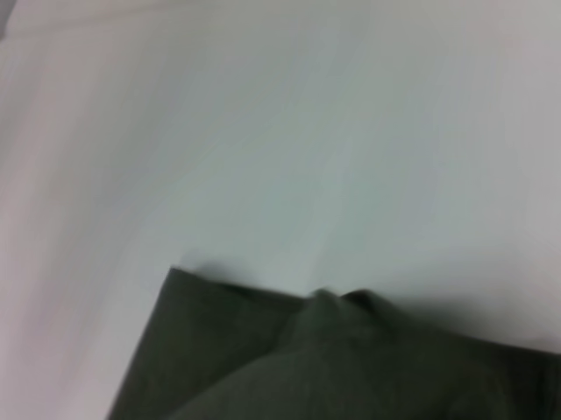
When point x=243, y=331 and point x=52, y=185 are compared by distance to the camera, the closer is point x=243, y=331.
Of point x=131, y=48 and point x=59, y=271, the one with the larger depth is point x=131, y=48.
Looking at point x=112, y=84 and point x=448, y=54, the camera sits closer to point x=448, y=54.
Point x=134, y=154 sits 460 mm from the camera.
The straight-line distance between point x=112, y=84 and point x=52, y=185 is 115 mm.
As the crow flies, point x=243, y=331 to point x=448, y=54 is 204 mm.
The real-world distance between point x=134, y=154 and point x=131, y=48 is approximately 138 mm.
